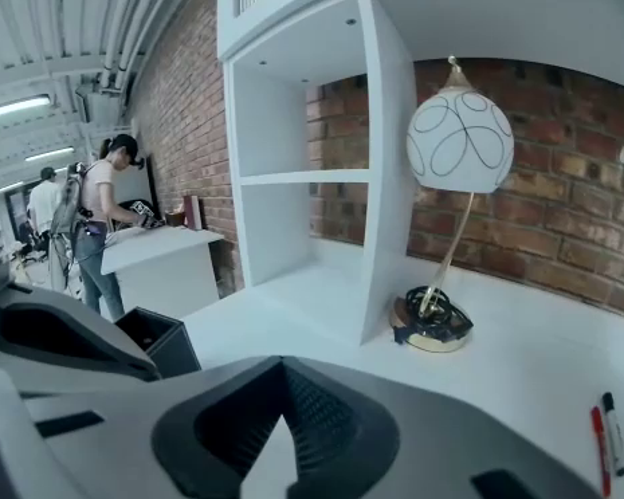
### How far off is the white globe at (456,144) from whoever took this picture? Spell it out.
Seventeen centimetres.

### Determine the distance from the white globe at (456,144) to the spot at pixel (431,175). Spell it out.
Five centimetres.

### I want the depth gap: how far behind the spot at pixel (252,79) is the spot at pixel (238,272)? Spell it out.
Seventy-five centimetres.

